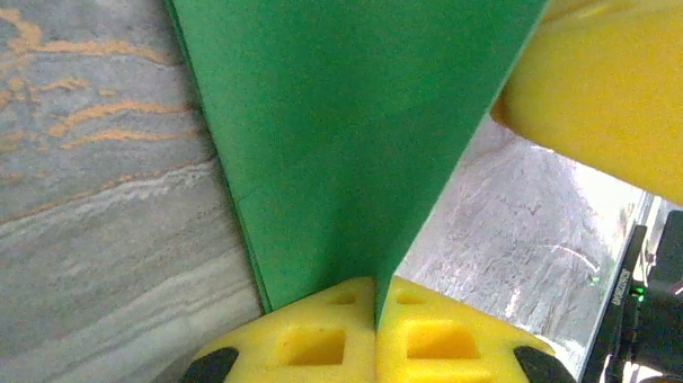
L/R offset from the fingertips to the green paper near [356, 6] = 0.3 cm left
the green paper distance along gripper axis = 1.0 cm
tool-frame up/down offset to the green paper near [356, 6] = 5.9 cm up
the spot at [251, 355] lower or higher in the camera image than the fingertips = lower
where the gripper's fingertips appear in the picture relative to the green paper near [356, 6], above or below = below
